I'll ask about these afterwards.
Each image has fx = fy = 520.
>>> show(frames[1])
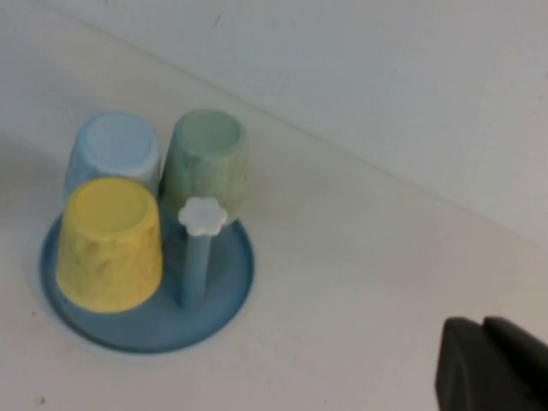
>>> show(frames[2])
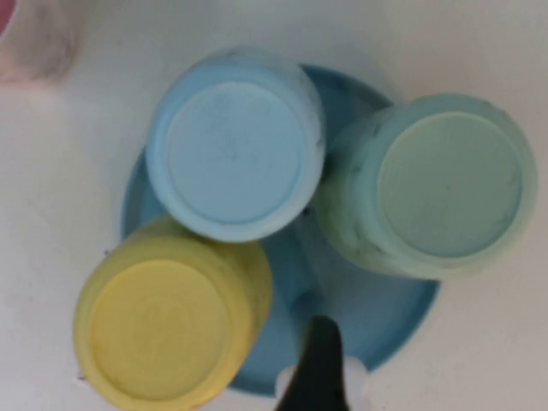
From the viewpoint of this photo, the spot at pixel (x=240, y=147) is 6.5 inches away.
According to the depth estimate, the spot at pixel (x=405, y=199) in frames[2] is 6.7 inches from the camera.
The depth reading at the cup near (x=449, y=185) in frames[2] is 6.7 inches.
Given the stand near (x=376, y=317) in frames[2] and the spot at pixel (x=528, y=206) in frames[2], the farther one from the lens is the stand near (x=376, y=317) in frames[2].
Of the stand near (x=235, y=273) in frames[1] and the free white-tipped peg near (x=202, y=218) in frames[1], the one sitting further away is the stand.
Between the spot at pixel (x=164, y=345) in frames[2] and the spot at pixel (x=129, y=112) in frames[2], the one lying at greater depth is the spot at pixel (x=129, y=112) in frames[2].
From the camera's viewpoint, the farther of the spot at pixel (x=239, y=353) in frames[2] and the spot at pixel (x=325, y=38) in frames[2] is the spot at pixel (x=325, y=38) in frames[2].
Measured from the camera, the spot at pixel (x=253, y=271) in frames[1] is 19.3 inches away.
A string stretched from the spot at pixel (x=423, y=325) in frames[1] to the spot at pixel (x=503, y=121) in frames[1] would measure 8.2 inches.
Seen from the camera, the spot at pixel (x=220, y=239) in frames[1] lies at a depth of 19.8 inches.
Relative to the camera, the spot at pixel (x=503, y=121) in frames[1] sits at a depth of 19.8 inches.
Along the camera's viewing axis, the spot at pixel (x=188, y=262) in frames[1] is 16.0 inches out.
